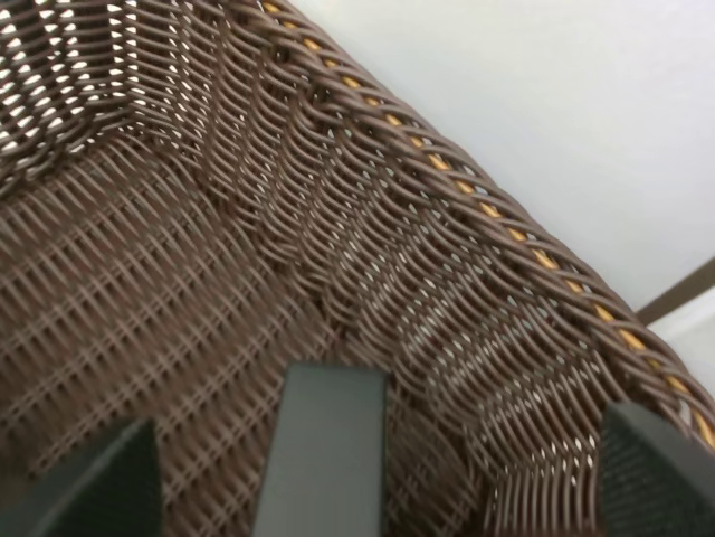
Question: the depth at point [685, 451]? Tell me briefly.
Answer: Close to 4.0 inches.

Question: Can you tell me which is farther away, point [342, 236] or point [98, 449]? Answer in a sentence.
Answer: Point [342, 236] is further.

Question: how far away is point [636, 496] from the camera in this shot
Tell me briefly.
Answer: Maybe 4.6 inches.

